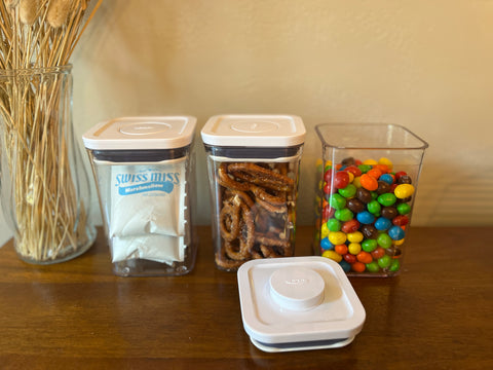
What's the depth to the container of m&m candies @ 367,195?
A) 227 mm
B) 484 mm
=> B
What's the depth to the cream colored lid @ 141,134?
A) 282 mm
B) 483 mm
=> B
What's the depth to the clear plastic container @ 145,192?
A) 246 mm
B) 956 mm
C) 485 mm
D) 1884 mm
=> C
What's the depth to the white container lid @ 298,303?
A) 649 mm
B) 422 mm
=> B
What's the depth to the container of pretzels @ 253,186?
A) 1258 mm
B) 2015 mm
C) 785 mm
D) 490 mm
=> D
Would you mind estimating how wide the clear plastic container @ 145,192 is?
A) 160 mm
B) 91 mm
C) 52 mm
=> B
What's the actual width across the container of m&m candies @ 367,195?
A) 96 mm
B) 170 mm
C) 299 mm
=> A
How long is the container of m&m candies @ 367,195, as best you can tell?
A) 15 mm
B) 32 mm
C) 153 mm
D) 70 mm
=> C
